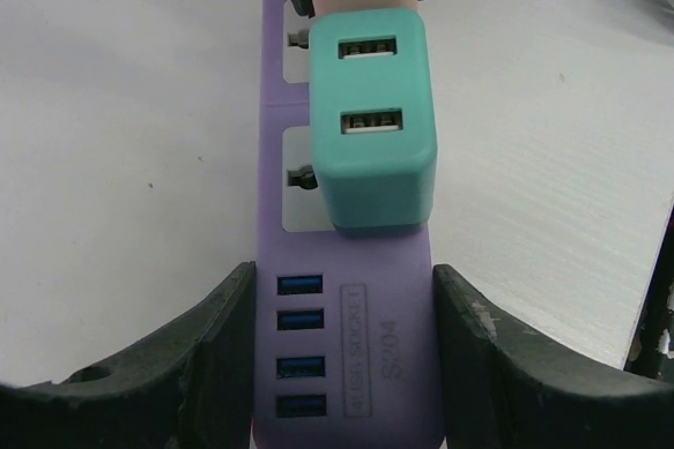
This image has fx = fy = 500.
Going from the top of the image toward the bottom, which do you get to later: the teal plug or the purple socket strip?
the purple socket strip
Reading the image from its top edge downward, does the purple socket strip come after the teal plug?
yes
